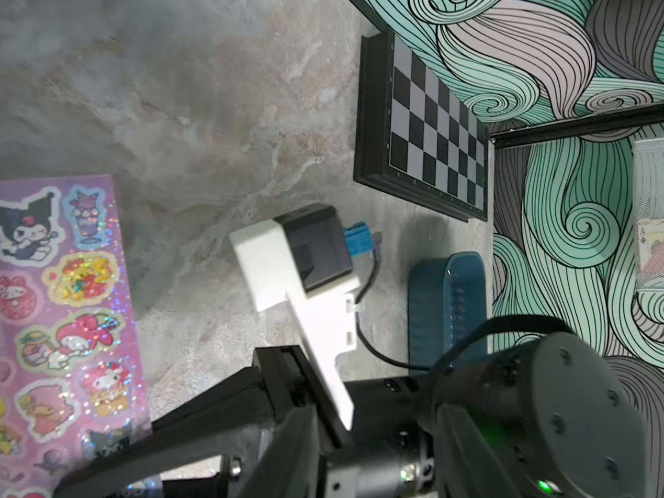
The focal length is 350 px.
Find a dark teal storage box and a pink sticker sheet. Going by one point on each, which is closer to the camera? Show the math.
Dark teal storage box: pixel (462, 286), depth ≈ 61.7 cm
Pink sticker sheet: pixel (33, 310), depth ≈ 12.3 cm
Compare the depths: 12.3 < 61.7
Closer: pink sticker sheet
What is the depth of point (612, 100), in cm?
72.9
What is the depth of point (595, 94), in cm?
71.2
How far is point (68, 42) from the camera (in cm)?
22.0
